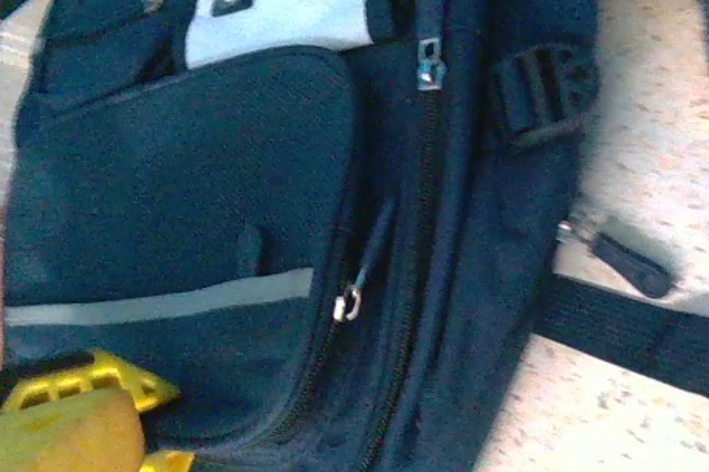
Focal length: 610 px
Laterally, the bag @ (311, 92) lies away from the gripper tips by 1.7 inches to the left.
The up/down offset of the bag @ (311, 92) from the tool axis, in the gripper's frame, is 0.3 inches up.
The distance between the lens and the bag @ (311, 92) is 8.7 inches.
